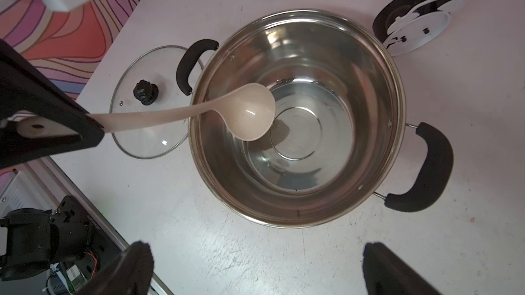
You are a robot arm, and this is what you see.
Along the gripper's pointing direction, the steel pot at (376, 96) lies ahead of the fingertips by 20.7 cm.
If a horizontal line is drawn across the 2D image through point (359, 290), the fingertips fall above it.
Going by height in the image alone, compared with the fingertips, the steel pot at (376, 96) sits higher.
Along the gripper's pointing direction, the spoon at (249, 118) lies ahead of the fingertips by 25.1 cm.
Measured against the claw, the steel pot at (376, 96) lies right.
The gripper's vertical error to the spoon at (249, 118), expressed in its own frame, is 4.9 cm down.
